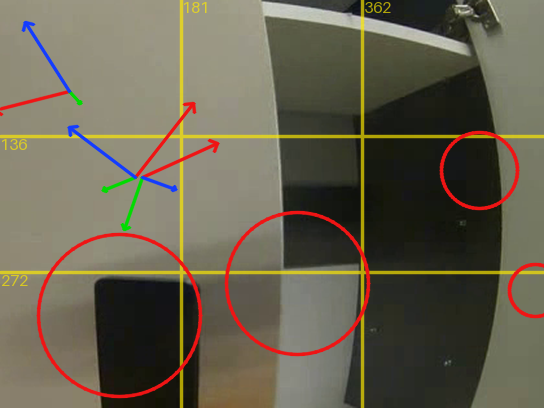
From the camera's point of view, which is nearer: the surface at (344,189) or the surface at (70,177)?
The surface at (70,177)
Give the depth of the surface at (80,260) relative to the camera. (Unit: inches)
7.6 inches
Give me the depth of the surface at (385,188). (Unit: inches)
20.1 inches
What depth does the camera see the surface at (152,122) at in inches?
8.4 inches
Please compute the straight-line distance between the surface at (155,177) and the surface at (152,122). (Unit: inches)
1.4 inches
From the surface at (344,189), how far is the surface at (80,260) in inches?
17.1 inches
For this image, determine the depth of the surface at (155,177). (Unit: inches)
8.3 inches
